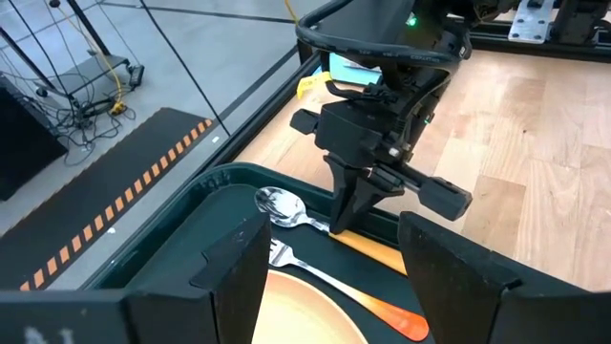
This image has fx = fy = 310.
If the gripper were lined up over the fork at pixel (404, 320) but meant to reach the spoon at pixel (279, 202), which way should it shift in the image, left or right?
left
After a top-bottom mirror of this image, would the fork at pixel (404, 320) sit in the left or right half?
right
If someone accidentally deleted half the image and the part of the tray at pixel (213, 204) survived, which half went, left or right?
right
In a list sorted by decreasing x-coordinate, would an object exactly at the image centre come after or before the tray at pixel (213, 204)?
before
